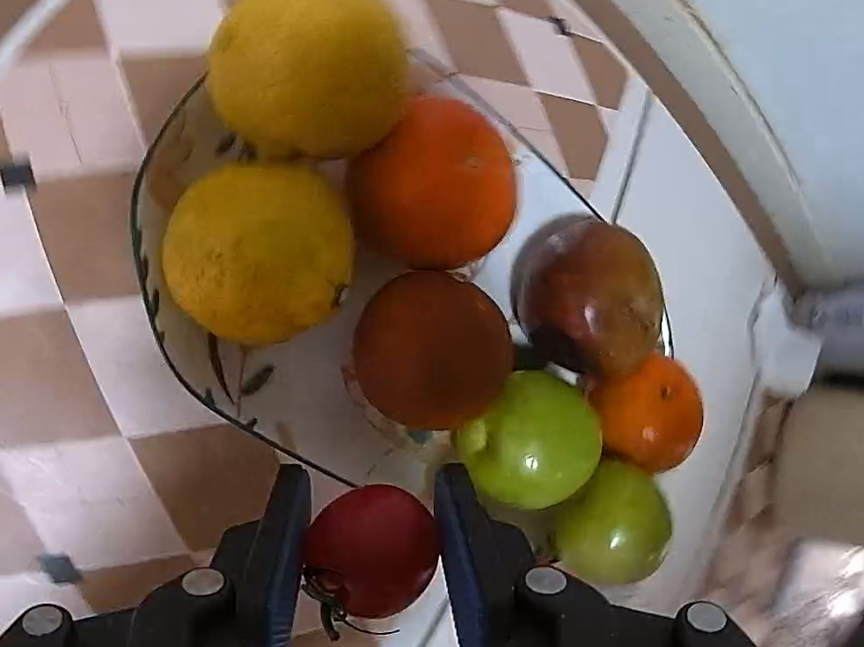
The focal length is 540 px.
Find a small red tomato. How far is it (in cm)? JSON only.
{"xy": [371, 548], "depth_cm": 10.4}
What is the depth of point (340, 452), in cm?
19.8
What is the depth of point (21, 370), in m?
0.153
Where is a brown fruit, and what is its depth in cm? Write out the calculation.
Position in the image: (430, 357)
Opposite edges: (359, 320), (504, 383)
Size in the image = √((504 - 359)² + (383 - 320)²) = 158 px
True size ≈ 5.3 cm
Distance from the camera = focal length · true size / size in the image = 540 · 5.3 / 158 = 18.1 cm
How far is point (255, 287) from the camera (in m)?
0.133
